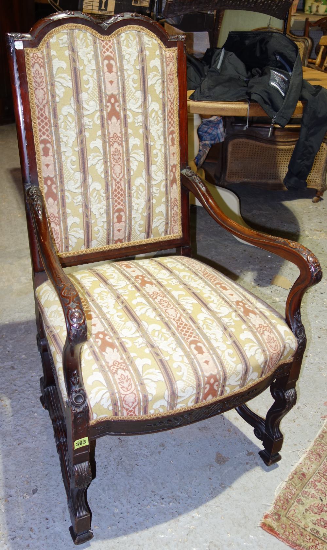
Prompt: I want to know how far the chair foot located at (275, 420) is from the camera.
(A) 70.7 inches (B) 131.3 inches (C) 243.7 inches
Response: (A)

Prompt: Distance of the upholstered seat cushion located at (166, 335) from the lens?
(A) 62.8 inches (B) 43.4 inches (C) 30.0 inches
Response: (A)

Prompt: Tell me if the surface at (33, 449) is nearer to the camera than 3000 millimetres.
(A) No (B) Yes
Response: (B)

